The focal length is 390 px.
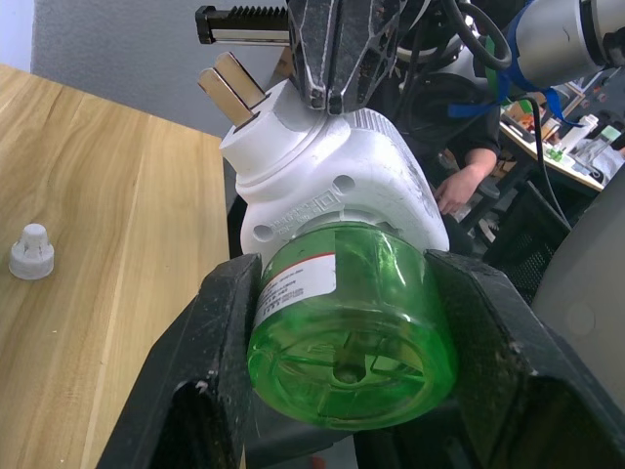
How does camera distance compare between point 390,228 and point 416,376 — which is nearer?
point 416,376

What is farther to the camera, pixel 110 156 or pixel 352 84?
pixel 110 156

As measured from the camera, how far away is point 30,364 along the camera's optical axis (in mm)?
244

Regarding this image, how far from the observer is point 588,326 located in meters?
0.21

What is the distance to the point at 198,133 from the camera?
21.80 inches

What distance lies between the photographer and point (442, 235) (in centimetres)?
11.0

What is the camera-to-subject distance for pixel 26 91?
435mm

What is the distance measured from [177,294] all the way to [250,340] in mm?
269

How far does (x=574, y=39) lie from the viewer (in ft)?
0.81

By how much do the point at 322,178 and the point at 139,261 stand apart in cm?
28.0

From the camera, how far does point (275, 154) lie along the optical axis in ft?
0.34

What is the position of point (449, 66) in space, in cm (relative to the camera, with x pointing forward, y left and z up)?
(30.0, -10.6, 13.2)

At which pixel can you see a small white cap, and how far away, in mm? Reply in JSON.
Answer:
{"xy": [30, 252], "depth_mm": 271}

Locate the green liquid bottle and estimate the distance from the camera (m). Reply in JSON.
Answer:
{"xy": [352, 327], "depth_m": 0.072}

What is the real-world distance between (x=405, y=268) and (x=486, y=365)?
0.091ft

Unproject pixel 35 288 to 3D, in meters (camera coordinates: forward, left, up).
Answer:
(0.277, 0.202, -0.038)

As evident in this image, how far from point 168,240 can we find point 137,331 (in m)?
0.10

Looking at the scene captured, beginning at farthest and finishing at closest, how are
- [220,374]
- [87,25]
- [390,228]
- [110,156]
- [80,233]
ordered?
[87,25] → [110,156] → [80,233] → [390,228] → [220,374]

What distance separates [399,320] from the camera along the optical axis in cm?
7.2
